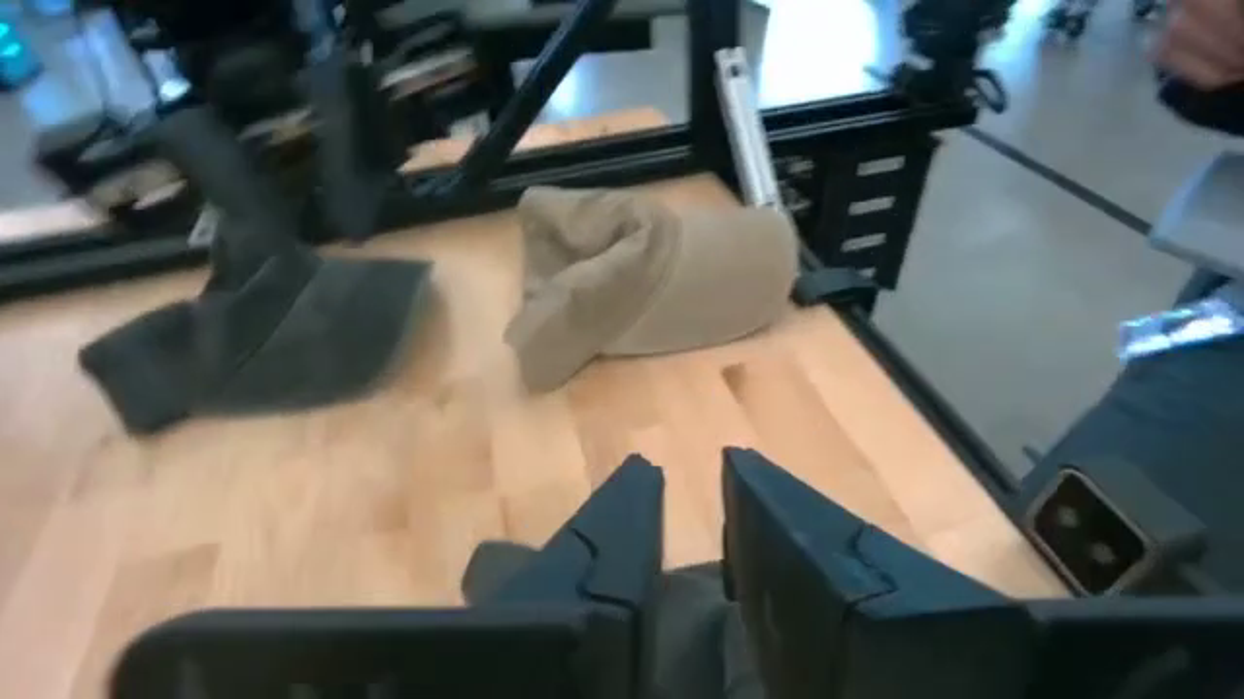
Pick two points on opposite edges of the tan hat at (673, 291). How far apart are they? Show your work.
True size ≈ 18.2 cm
Edges: (524, 288), (790, 294)
Size in the image = √((790 - 524)² + (294 - 288)²) = 266 px
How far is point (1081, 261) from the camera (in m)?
1.908
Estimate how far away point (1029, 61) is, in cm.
320.6
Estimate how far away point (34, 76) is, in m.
3.813
